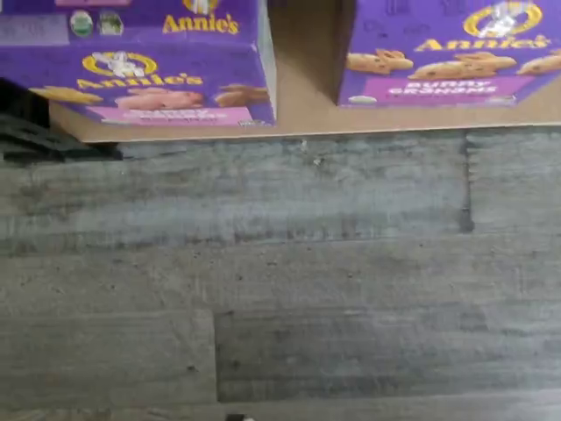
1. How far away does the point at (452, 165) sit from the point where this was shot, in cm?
Measured from the camera, the point at (452, 165) is 48.6 centimeters away.
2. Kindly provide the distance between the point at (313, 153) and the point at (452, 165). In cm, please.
Going straight from the point at (313, 153) to the point at (452, 165) covers 12.8 centimeters.
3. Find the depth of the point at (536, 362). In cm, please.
The estimated depth of the point at (536, 362) from the camera is 47.5 centimeters.
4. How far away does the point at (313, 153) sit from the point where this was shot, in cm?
Relative to the camera, the point at (313, 153) sits at a depth of 49.3 centimeters.
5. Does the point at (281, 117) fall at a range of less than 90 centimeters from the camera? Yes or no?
yes
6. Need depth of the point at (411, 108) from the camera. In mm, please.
The range from the camera to the point at (411, 108) is 416 millimeters.
